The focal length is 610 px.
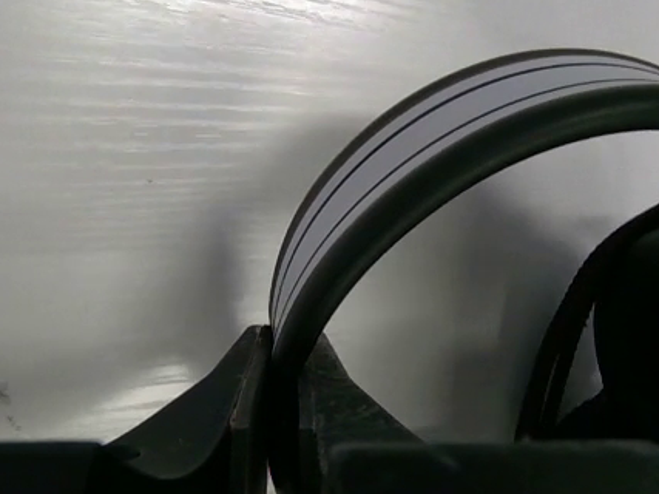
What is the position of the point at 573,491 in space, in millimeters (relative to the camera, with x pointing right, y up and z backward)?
(13, -13, -32)

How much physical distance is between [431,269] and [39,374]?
11.7 centimetres

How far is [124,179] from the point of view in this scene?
145 mm

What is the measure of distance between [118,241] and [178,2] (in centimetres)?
5.8

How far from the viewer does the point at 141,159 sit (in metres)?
0.145

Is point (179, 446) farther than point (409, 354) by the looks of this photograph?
No

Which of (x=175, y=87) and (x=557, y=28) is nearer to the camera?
(x=175, y=87)

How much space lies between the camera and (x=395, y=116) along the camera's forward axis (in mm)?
127

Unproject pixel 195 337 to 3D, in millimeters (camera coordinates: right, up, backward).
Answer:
(-36, -24, -161)

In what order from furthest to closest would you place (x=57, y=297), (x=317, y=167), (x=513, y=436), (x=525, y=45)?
(x=513, y=436), (x=525, y=45), (x=317, y=167), (x=57, y=297)

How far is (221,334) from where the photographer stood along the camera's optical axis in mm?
165

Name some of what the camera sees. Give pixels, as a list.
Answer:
- thin black cable (548, 358)
- white band (460, 127)

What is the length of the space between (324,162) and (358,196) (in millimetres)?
53

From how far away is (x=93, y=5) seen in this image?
134mm

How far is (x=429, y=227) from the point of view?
190 mm

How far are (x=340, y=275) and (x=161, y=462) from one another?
49 millimetres

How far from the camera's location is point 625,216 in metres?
0.230

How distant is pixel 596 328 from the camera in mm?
185
